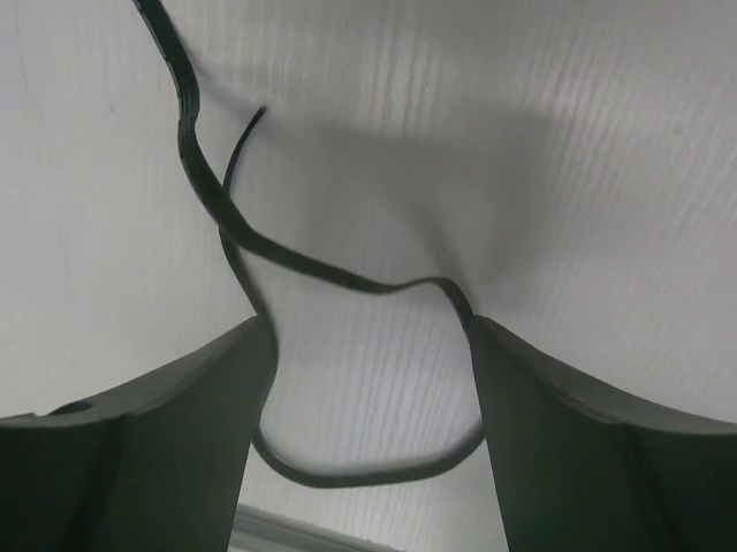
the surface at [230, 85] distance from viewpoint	14.8 cm
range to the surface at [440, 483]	20.5 cm
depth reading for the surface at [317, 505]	22.8 cm
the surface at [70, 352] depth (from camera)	21.5 cm
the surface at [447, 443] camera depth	19.4 cm
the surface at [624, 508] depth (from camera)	6.2 cm
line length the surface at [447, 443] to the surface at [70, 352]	18.3 cm
